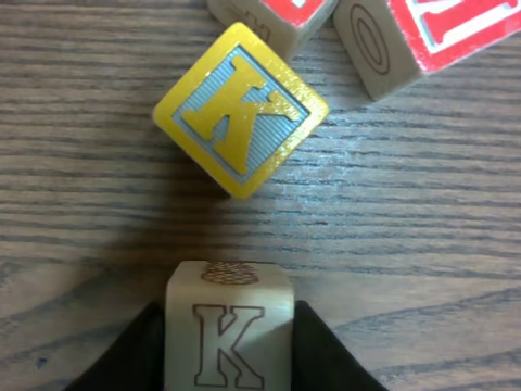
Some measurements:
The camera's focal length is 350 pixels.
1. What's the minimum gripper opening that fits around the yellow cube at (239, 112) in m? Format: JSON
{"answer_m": 0.029}
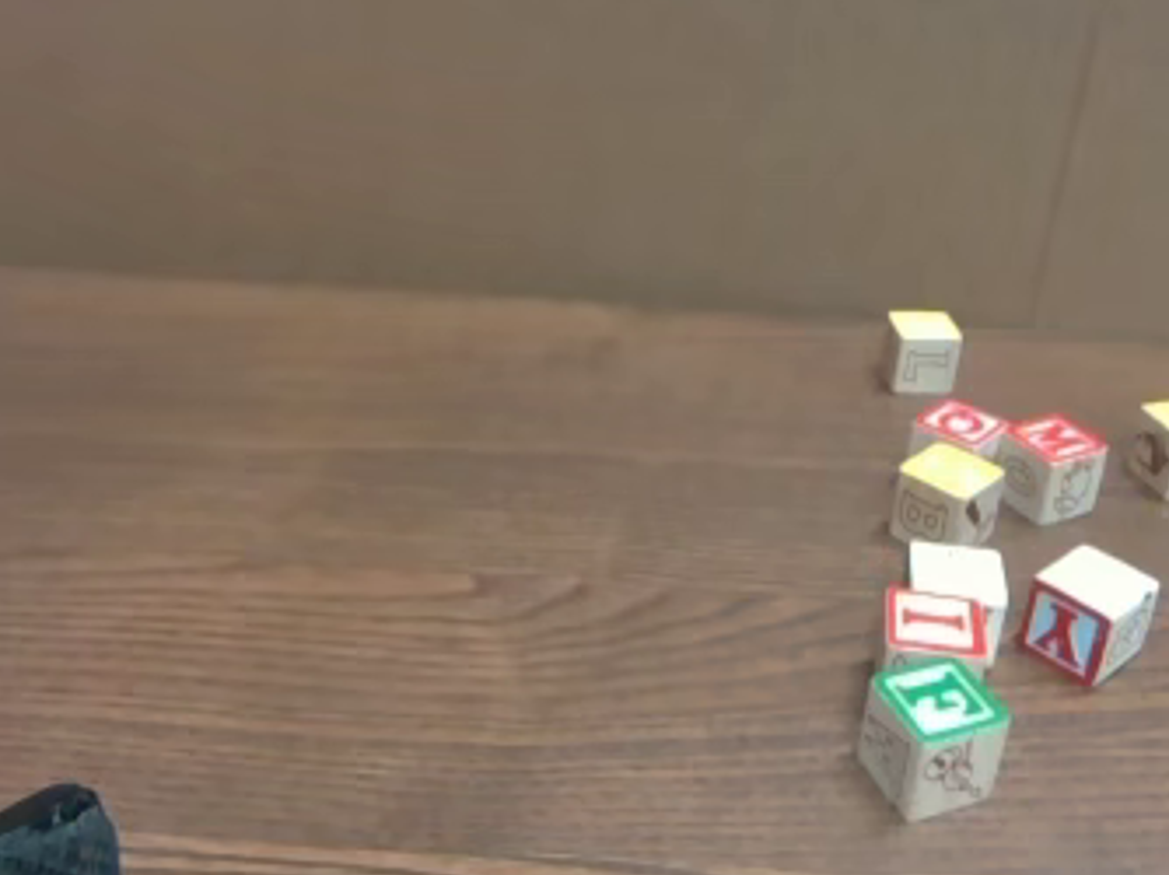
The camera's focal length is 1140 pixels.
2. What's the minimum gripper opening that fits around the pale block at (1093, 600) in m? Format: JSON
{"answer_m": 0.038}
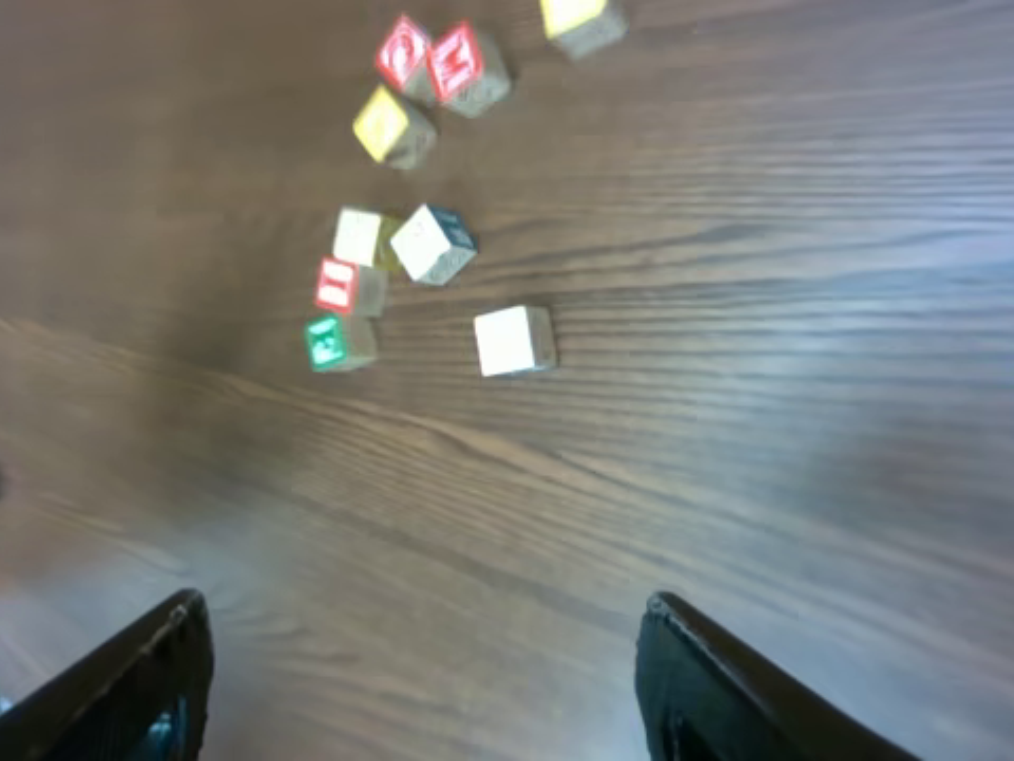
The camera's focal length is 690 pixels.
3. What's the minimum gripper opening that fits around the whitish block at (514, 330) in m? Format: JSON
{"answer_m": 0.039}
